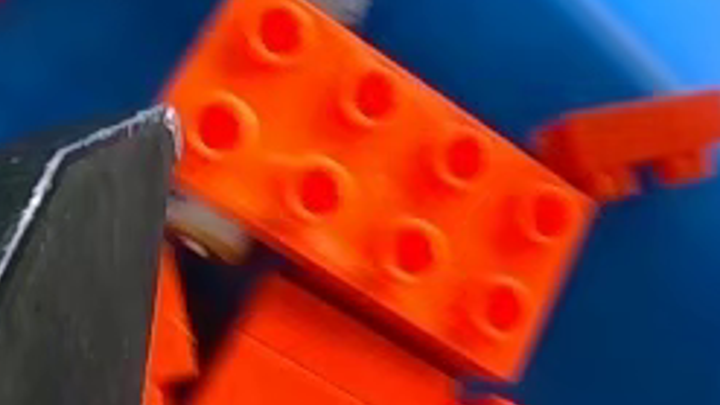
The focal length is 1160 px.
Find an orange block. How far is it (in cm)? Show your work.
Location: (327, 152)
Edges: (186, 57), (551, 302)
Size in the image = sqrt((551 - 186)^2 + (302 - 57)^2) = 440 px
Real size ≈ 5.9 cm
Distance from the camera = focal length * real size / size in the image = 1160 * 5.9 / 440 = 15.6 cm
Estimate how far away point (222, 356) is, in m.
0.146
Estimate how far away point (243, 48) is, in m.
0.148
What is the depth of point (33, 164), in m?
0.076
